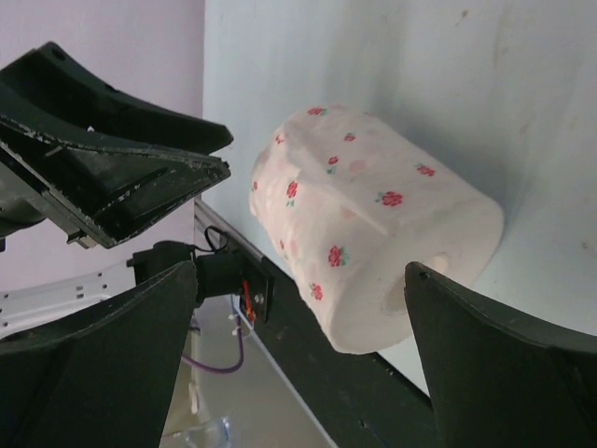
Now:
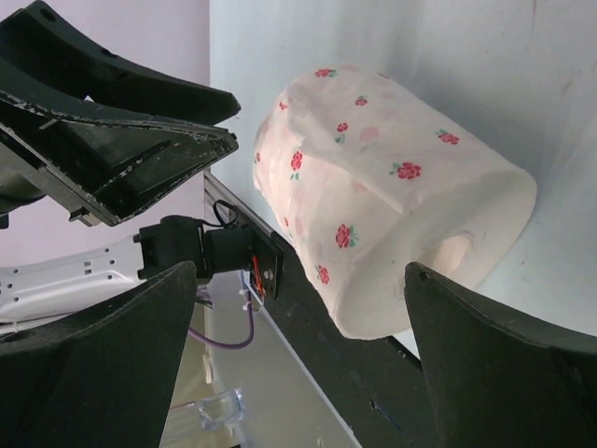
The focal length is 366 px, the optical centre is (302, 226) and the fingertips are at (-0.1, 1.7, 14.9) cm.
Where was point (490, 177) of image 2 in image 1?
[462, 205]
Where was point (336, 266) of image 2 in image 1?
[329, 283]
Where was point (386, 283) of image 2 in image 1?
[374, 299]
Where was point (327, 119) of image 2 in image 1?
[319, 152]
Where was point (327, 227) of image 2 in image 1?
[321, 248]
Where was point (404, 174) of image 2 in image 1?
[388, 201]
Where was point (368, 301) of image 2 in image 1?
[358, 316]
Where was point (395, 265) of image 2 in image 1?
[382, 282]
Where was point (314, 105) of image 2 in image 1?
[308, 140]
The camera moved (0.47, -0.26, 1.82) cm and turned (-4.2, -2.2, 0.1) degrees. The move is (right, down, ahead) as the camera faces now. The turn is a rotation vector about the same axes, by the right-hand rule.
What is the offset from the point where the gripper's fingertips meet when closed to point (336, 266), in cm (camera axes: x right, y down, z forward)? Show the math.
Same point in image 1: (329, 283)
Lens distortion: small
Without the rotation = (329, 283) rotated by (4.2, 2.2, -0.1) degrees = (343, 256)
Parallax in y = 256 - 266 = -10 px
Pixels from centre = 256 - 226 = 30 px
Depth = (focal length * move down - pixels from centre * move ahead) / parallax = (366 * (-0.26) - 30 * 1.82) / (-10) = (-95.16 - 54.6) / (-10) = -149.76 / (-10) = 15.0 cm
Right of the camera = (x - centre x) * depth / focal length = (336 - 302) * 15.0 / 366 = 1.4 cm
Down from the camera = (y - centre y) * depth / focal length = (266 - 226) * 15.0 / 366 = 1.6 cm
From the fingertips = (right, down, depth) - fingertips = (1.4, 1.6, 15.0) - (-0.1, 1.7, 14.9) = (1.5, -0.1, 0.1) cm
Would the fingertips close on that exact spot? yes
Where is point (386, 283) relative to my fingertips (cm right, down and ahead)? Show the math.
Same point in image 1: (374, 299)
Lens distortion: small
Without the rotation = (374, 299) rotated by (4.2, 2.2, -0.1) degrees = (388, 272)
Parallax in y = 272 - 283 = -11 px
Pixels from centre = 272 - 226 = 46 px
Depth = (focal length * move down - pixels from centre * move ahead) / parallax = (366 * (-0.26) - 46 * 1.82) / (-11) = (-95.16 - 83.72) / (-11) = -178.88 / (-11) = 16.3 cm
Right of the camera = (x - centre x) * depth / focal length = (386 - 302) * 16.3 / 366 = 3.7 cm
Down from the camera = (y - centre y) * depth / focal length = (283 - 226) * 16.3 / 366 = 2.5 cm
From the fingertips = (right, down, depth) - fingertips = (3.7, 2.5, 16.3) - (-0.1, 1.7, 14.9) = (3.8, 0.8, 1.4) cm
Would the fingertips close on that exact spot? maybe
